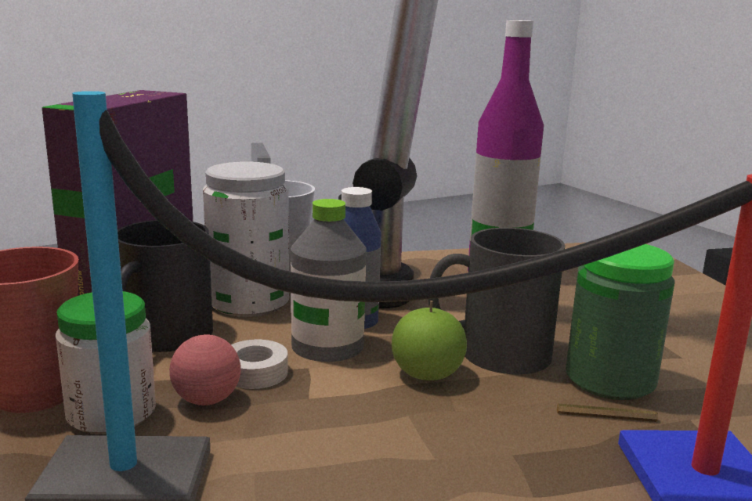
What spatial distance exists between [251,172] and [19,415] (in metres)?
0.31

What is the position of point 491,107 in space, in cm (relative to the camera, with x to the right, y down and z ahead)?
(13.3, -16.4, 84.9)

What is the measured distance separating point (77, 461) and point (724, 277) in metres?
2.46

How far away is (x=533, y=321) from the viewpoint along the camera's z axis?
0.66m

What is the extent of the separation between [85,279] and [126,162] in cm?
36.2

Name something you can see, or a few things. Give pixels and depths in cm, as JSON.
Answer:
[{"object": "mug", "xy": [167, 282], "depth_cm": 67.3}]

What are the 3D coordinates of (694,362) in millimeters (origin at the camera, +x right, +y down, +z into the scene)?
(304, 106, 706)

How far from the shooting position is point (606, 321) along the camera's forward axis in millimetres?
611

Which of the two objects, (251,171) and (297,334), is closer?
(297,334)

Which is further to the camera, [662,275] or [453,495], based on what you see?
[662,275]

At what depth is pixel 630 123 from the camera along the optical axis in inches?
162.96

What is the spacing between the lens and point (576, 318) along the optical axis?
640 mm

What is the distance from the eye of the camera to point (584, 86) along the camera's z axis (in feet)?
14.42

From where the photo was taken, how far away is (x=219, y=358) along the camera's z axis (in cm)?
58.3

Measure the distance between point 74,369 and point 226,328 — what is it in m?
0.22

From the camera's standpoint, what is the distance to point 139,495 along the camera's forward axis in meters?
0.47

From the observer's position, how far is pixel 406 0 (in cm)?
71.1

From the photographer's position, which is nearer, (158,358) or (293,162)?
(158,358)
